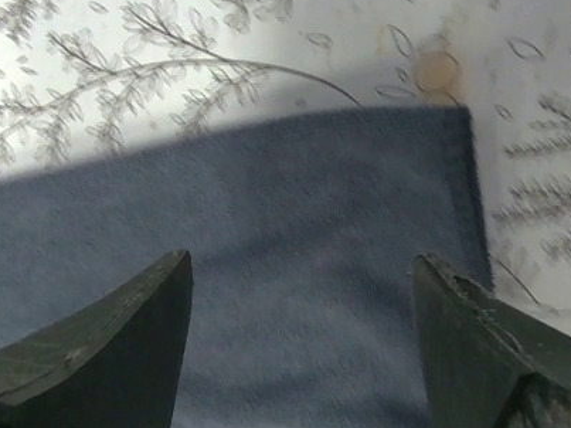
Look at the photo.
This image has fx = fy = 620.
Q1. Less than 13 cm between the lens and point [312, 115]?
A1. No

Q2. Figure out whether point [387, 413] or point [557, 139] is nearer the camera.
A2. point [557, 139]

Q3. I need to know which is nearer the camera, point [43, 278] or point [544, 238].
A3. point [544, 238]

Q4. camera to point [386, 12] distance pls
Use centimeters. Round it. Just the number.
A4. 17

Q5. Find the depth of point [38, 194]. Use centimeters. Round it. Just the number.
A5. 23

